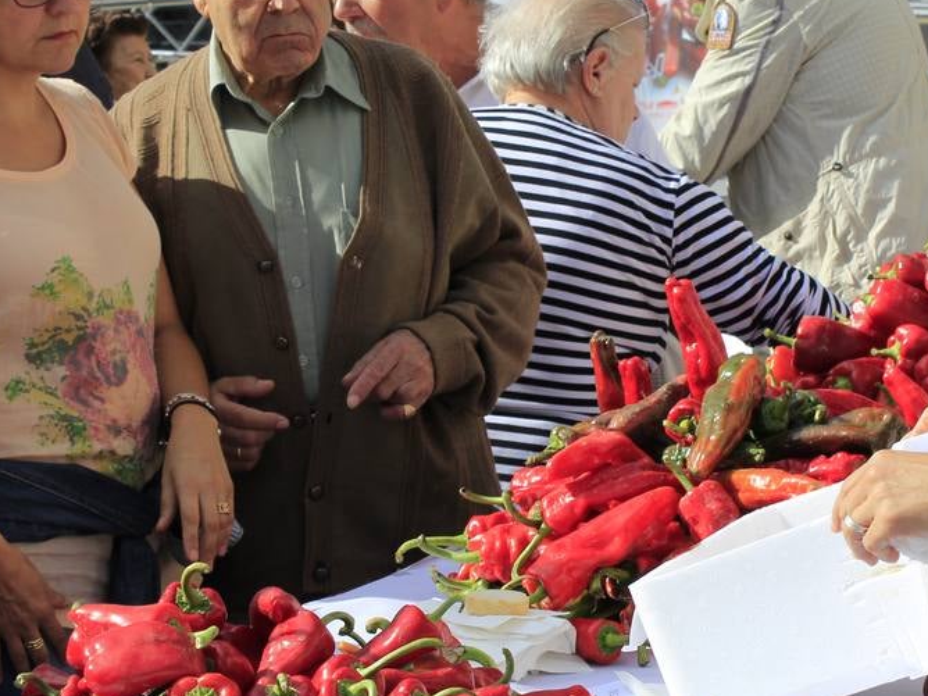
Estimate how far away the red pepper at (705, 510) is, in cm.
280.1
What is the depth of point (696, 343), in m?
3.158
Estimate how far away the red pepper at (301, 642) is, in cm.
193.5
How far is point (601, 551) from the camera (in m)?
2.738
